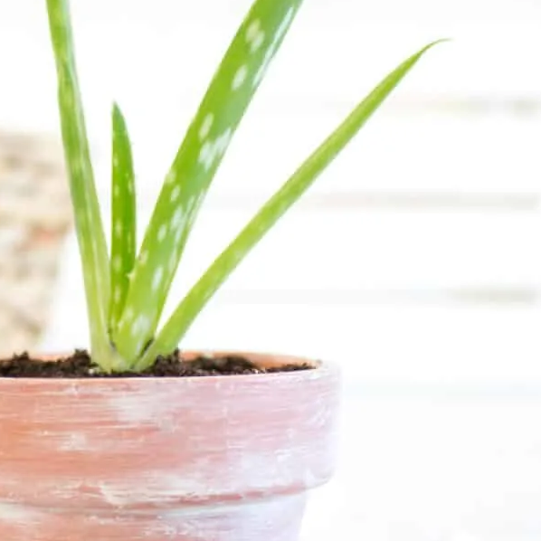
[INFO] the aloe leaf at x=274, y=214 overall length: 10.8 centimetres
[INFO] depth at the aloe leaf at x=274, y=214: 45.0 centimetres
